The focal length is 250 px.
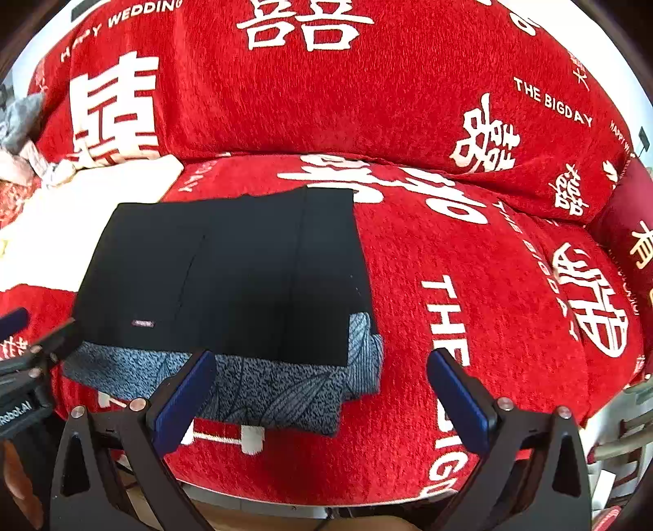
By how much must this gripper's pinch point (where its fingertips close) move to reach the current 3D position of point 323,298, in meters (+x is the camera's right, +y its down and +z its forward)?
(0.000, -0.023, 0.035)

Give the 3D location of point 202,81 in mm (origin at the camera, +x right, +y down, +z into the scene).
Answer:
(-226, -375, 328)

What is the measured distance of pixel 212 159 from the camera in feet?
1.48

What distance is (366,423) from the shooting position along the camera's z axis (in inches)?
6.93

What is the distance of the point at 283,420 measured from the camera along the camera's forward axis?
121 mm

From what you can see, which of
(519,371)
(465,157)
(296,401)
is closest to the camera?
(296,401)

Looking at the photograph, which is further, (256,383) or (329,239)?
(329,239)

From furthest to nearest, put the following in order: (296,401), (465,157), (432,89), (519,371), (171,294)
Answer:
(465,157)
(432,89)
(519,371)
(171,294)
(296,401)

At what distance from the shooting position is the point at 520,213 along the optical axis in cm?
44.0

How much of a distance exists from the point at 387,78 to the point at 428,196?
227mm

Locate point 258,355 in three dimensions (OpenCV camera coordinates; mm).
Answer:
(-36, 45, 139)

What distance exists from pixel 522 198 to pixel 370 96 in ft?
1.37

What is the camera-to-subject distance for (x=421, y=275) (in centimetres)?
25.9

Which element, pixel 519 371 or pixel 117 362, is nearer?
pixel 117 362

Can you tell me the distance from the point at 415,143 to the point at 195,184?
40.8 cm

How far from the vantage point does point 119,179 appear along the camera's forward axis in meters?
0.37

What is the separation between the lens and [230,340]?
0.473 ft

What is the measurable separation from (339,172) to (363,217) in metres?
0.14

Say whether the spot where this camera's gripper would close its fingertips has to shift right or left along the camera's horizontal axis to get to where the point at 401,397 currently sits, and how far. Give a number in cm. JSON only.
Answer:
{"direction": "right", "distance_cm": 6.6}

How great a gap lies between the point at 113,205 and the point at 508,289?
636 mm

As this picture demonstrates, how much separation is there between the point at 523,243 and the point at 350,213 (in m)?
0.37

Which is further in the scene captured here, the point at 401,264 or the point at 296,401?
the point at 401,264

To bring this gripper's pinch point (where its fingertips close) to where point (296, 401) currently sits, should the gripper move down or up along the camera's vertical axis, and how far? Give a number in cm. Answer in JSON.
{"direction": "down", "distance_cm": 3.0}

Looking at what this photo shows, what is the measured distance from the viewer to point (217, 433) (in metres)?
0.17

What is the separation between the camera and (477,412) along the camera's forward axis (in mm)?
62

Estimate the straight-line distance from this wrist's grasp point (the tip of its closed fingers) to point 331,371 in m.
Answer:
0.02

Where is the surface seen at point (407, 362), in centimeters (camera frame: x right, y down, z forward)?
(7.5, 7.3, 20.3)
